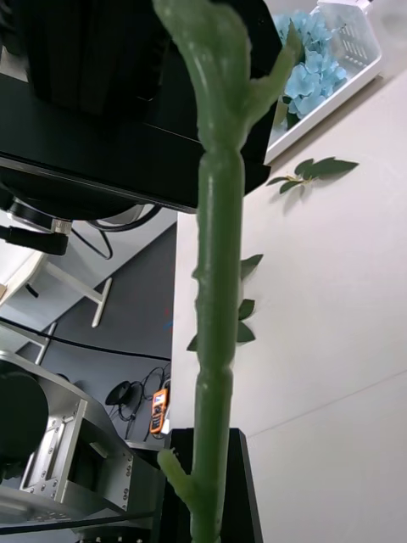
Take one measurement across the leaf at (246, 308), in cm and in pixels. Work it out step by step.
Actual size ≈ 3.5 cm
Edge pixels: (240, 320), (251, 299)
Size in the image = √((251 − 240)² + (320 − 299)²) = 24 px
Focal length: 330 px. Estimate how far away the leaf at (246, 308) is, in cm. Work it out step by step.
Distance = focal length × actual size / size in the image = 330 × 3.5 / 24 = 48.1 cm
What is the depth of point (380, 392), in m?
0.306
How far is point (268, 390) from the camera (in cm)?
39.4
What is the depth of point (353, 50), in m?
0.659
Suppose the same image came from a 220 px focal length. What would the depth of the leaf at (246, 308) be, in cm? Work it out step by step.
Distance = focal length × actual size / size in the image = 220 × 3.5 / 24 = 32.1 cm
